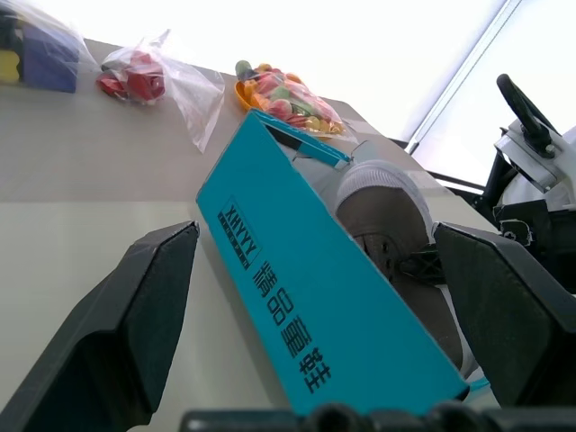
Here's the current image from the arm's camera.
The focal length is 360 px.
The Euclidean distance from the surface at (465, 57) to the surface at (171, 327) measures 63 inches.
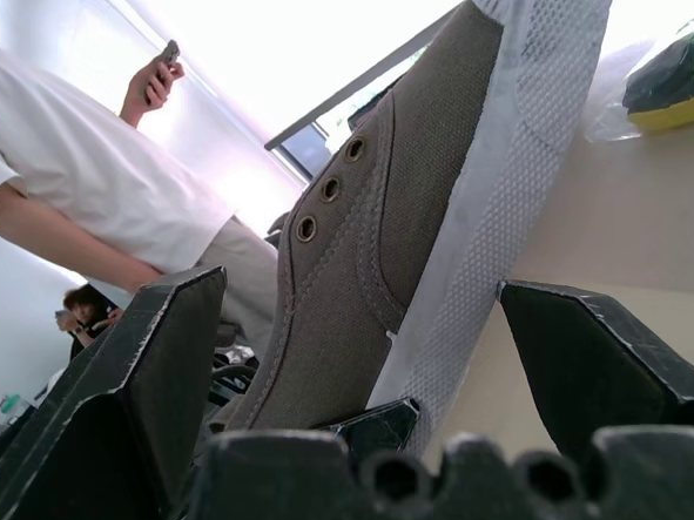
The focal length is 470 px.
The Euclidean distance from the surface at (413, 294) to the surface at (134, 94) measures 42 inches.
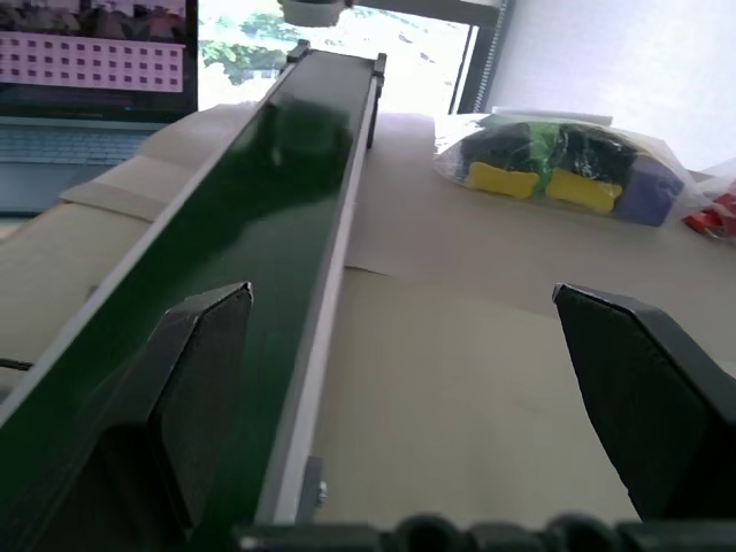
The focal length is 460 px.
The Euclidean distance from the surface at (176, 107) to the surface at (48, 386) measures 26 inches.
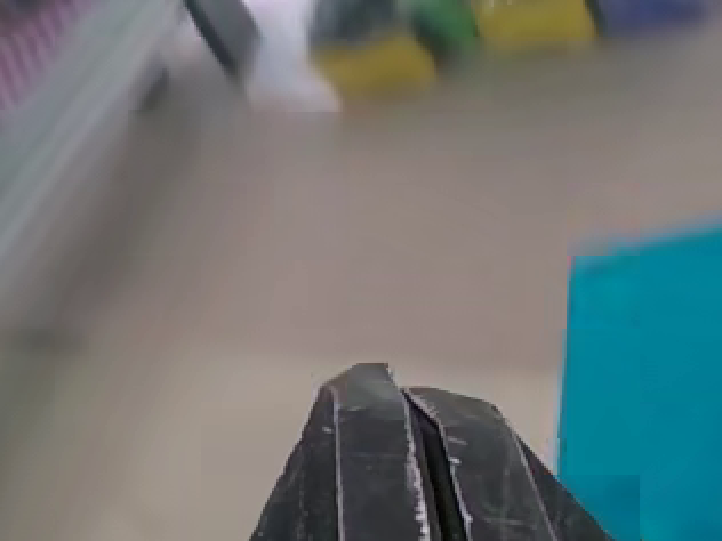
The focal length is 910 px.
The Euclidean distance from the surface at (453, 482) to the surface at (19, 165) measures 18 inches.
